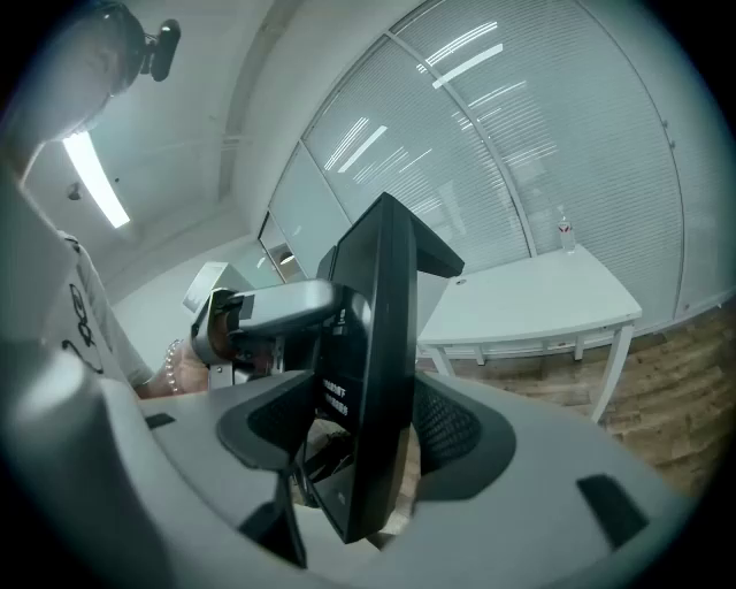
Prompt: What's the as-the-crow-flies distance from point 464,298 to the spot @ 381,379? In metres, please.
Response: roughly 0.885 m

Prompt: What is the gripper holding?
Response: A flat black plastic device

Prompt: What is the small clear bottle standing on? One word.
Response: Table

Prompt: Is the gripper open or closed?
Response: The gripper is partly open, with its jaws closed around an object.

